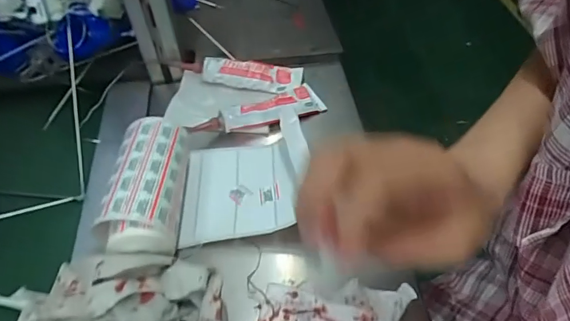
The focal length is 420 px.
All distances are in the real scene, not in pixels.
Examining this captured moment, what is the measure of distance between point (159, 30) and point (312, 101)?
0.576 feet

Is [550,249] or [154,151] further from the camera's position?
[154,151]

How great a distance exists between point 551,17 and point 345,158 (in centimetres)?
20.9

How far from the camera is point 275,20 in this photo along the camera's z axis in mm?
549

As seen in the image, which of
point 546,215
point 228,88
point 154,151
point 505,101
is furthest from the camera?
point 228,88

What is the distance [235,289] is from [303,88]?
22.9 centimetres

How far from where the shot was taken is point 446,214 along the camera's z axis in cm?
21.4

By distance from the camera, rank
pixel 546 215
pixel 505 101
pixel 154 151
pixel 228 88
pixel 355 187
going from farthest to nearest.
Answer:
pixel 228 88 > pixel 154 151 > pixel 505 101 > pixel 546 215 > pixel 355 187

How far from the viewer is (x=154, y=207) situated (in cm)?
31.4

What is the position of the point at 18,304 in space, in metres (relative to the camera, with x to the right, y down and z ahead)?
(-0.198, 0.107, 0.316)

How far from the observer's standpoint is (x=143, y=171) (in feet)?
1.091

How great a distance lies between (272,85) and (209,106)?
0.237 feet

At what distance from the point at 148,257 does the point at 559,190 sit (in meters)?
0.266

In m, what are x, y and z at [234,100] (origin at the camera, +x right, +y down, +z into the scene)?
(-0.056, -0.066, 0.471)

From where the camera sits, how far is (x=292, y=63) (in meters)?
0.496

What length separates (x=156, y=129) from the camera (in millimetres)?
362

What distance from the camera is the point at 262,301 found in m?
0.307

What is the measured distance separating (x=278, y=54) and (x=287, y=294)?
11.26 inches

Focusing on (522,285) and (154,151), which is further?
(154,151)

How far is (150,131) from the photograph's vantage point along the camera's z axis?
0.359 meters

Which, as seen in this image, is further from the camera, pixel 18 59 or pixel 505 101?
pixel 18 59

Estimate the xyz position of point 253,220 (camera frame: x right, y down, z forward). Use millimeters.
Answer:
(-25, 49, 342)

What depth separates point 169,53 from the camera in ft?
1.515
